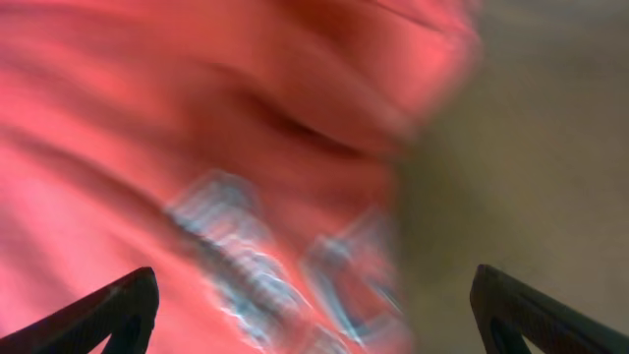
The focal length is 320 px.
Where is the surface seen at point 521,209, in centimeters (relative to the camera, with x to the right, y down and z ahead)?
(16.7, 2.7, 25.2)

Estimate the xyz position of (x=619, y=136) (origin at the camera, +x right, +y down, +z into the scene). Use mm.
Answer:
(278, -36, 285)

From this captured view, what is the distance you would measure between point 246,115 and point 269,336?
0.451 feet

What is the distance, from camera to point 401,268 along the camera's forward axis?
8.70 inches

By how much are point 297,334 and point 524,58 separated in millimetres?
278

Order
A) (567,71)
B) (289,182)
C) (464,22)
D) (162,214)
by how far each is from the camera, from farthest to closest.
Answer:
(567,71)
(464,22)
(289,182)
(162,214)

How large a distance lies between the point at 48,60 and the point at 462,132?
0.885 feet

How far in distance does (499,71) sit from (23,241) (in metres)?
0.337

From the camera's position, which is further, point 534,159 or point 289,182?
point 534,159

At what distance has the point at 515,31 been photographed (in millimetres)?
262

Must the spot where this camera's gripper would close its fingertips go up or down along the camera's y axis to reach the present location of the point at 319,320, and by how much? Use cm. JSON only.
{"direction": "down", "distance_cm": 5.8}

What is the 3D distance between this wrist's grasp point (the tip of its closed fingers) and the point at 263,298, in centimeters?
11.3

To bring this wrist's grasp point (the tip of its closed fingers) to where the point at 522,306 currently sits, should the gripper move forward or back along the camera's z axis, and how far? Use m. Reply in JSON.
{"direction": "back", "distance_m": 0.022}

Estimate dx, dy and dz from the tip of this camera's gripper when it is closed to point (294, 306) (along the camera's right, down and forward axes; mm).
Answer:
(-11, 47, 105)

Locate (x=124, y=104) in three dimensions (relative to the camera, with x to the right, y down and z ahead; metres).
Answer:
(-0.107, -0.041, 0.182)

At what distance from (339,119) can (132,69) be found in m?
0.130

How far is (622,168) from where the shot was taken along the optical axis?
283mm

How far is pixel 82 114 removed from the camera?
0.577ft

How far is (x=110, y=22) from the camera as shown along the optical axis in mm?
182

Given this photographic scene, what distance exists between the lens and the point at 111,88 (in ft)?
0.593

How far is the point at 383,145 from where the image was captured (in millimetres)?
224

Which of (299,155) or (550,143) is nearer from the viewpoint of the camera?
(299,155)

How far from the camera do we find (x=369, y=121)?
22.2 centimetres

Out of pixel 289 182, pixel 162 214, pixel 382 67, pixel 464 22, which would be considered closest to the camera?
pixel 162 214

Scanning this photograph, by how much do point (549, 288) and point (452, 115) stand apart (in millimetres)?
161

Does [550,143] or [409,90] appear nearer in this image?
[409,90]

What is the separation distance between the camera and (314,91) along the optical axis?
8.37 inches
